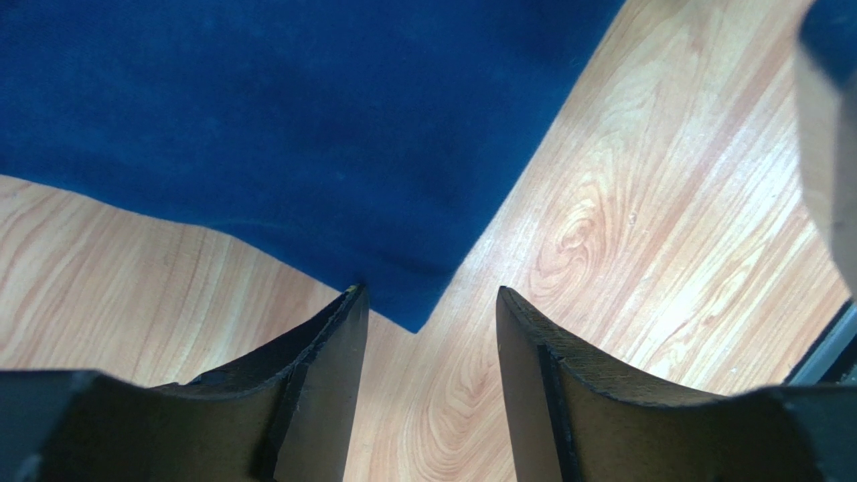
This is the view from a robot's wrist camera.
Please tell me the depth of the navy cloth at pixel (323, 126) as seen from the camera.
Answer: 0.144 metres
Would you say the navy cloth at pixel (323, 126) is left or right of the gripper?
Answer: left
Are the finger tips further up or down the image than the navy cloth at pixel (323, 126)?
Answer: down
